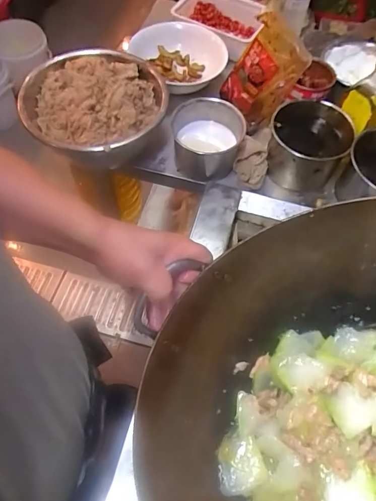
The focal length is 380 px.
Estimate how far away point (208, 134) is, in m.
0.688
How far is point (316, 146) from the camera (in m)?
0.678
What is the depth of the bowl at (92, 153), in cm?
72.4
